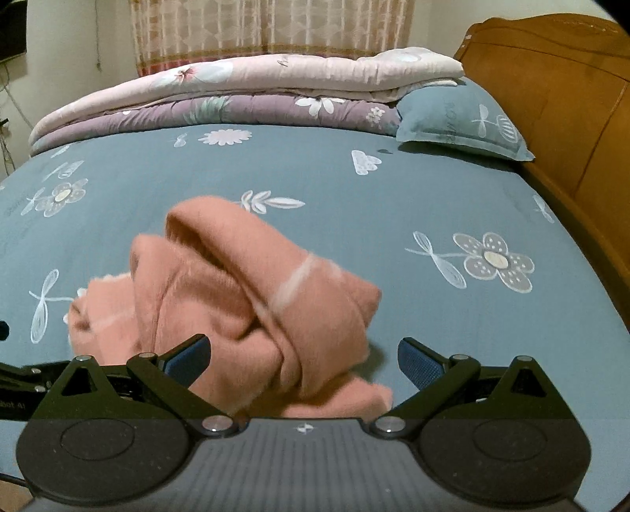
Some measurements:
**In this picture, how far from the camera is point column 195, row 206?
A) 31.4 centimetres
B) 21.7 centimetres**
B

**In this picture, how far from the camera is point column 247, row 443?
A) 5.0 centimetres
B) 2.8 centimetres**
A

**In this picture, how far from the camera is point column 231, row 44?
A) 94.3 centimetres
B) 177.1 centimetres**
B

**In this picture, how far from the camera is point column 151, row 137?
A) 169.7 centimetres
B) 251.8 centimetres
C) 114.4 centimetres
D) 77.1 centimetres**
D

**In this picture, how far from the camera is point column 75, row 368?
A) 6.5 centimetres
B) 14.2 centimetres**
A

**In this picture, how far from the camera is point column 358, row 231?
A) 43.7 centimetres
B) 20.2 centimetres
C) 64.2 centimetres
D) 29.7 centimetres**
A

